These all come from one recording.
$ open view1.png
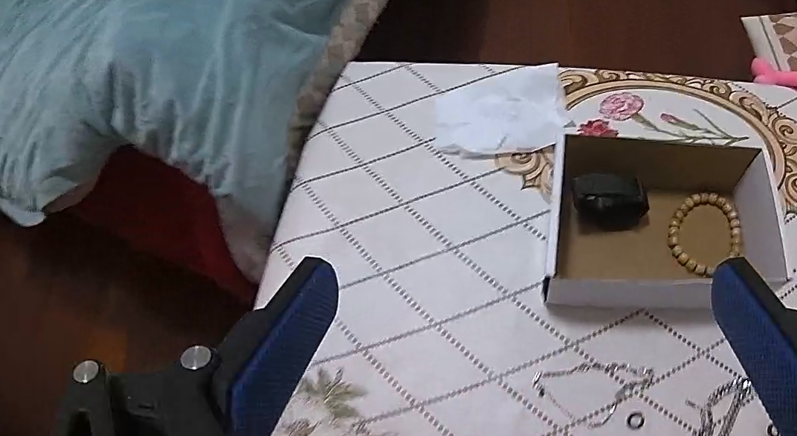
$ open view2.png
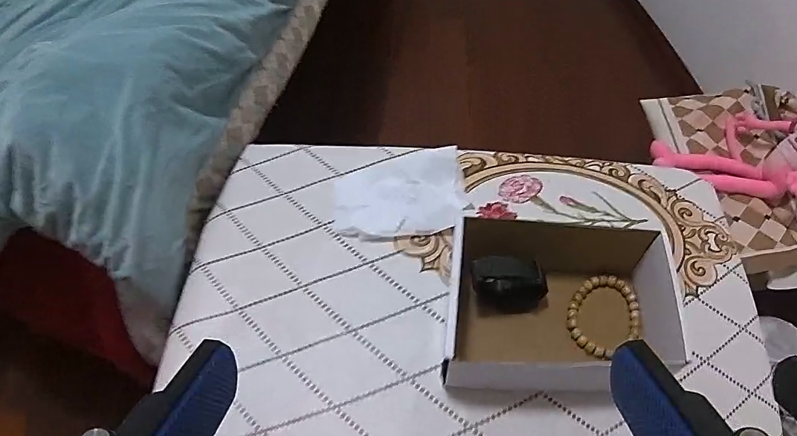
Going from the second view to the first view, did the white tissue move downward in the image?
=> no
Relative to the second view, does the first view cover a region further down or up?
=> down
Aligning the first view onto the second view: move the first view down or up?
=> down
